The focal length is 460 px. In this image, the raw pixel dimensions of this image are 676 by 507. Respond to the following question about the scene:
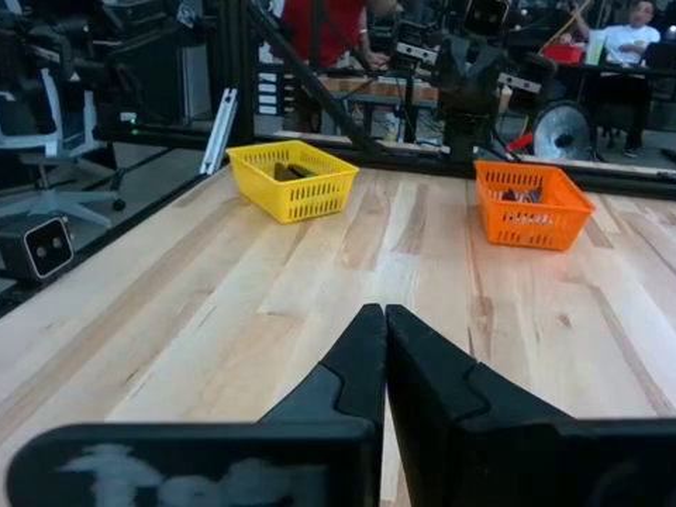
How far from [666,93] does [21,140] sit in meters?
4.284

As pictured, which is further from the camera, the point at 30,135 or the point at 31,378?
the point at 30,135

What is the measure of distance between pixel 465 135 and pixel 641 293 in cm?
33.9

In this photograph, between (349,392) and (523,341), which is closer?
(349,392)

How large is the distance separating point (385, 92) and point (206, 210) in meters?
1.262

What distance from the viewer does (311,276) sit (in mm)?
436

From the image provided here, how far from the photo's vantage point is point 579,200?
20.03 inches

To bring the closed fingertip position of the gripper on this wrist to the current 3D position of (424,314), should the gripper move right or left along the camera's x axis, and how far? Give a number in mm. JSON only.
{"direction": "right", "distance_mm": 61}

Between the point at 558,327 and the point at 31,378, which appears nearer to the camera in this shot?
the point at 31,378

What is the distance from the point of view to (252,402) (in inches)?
11.65

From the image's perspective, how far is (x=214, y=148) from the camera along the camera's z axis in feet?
2.308

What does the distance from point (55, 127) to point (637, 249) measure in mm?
2316

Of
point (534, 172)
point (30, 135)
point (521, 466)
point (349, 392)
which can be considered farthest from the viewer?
point (30, 135)

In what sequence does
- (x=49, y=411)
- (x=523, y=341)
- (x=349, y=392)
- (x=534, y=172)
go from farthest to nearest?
(x=534, y=172), (x=523, y=341), (x=49, y=411), (x=349, y=392)

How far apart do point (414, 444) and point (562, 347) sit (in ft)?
1.055

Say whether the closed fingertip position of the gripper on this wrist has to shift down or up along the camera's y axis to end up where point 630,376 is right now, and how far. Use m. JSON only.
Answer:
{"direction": "down", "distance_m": 0.072}

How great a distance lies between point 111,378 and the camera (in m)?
0.310

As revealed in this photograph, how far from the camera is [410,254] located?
485 mm

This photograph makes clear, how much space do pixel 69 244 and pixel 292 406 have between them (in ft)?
1.422

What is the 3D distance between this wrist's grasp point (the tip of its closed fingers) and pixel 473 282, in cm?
35.1

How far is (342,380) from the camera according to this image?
2.72 inches

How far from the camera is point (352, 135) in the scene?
2.462 ft

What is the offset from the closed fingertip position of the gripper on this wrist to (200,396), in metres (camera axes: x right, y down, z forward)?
(-0.102, 0.074, 0.190)

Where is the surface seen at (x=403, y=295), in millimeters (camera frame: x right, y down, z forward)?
(60, 38, 414)

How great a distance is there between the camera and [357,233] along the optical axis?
20.75 inches

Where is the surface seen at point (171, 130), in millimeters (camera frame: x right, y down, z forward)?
(-296, -219, 819)

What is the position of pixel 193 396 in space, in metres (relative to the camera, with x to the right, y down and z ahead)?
(-0.093, 0.093, 0.298)
